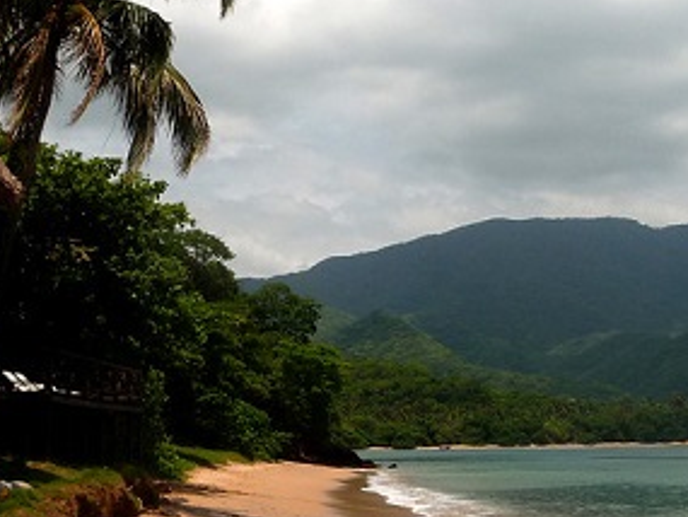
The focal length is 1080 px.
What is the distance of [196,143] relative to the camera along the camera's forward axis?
20.0m

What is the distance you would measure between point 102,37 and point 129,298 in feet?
16.6

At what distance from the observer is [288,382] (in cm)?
5129

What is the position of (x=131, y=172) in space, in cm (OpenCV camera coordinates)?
(-404, -163, 2017)

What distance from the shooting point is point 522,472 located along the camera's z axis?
179ft

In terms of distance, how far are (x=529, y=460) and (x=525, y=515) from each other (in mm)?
52945

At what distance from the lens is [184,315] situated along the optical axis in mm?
25106

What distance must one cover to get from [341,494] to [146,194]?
13.5 meters

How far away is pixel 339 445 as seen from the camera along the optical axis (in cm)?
5829

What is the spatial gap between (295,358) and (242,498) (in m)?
27.4

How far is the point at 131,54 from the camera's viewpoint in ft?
64.0

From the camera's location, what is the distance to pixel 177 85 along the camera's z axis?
19859 millimetres

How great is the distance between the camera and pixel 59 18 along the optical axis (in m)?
18.4

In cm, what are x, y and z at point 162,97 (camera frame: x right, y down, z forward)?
(-337, -298, 1986)

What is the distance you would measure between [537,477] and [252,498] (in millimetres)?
27471

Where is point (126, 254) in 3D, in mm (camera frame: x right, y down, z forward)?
(-4158, -77, 20251)

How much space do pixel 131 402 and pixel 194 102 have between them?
6.03 meters

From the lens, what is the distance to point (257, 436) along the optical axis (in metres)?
43.6
